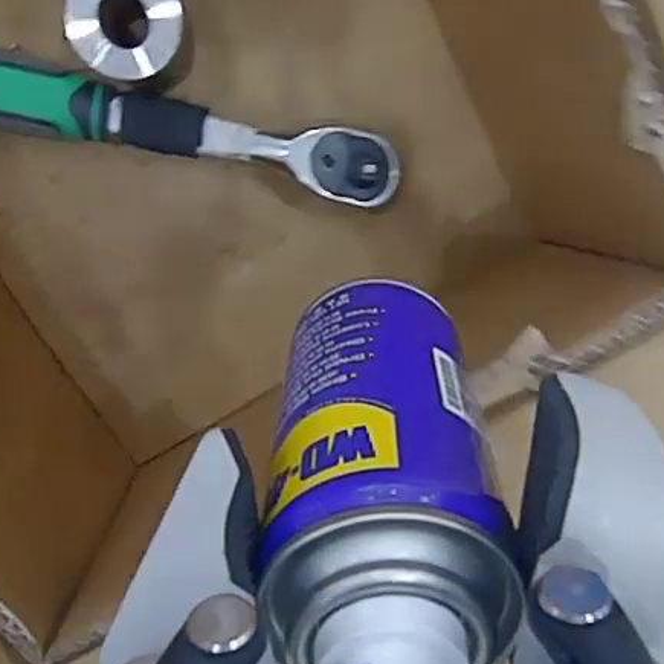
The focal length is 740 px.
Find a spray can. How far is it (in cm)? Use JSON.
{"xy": [390, 585], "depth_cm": 9.7}
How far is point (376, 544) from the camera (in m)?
0.097
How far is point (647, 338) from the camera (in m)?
0.208
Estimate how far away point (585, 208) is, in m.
0.267
